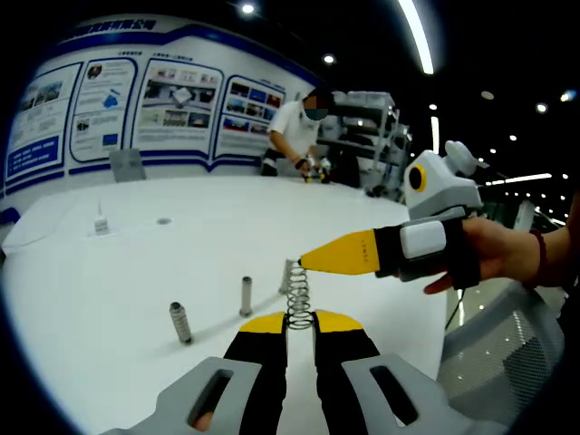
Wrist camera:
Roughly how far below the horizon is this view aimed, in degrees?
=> 19 deg
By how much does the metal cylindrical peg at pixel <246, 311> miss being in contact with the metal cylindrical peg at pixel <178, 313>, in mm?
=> 71 millimeters
